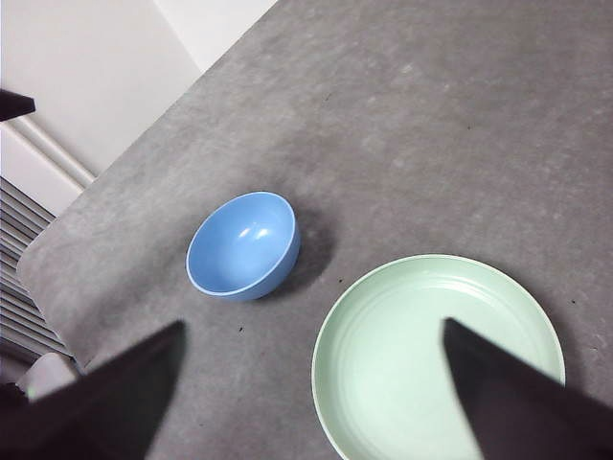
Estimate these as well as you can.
Tell me which of the green plate and the blue bowl is more distant from the lens.
1) the green plate 2) the blue bowl
=> 2)
is the blue bowl over 3.9 inches wide
1) Yes 2) No
=> 1)
Straight-line distance, the blue bowl seen at (x=242, y=244) to the green plate seen at (x=432, y=358)?
1) 10.3 inches 2) 44.1 inches 3) 21.3 inches
=> 1)
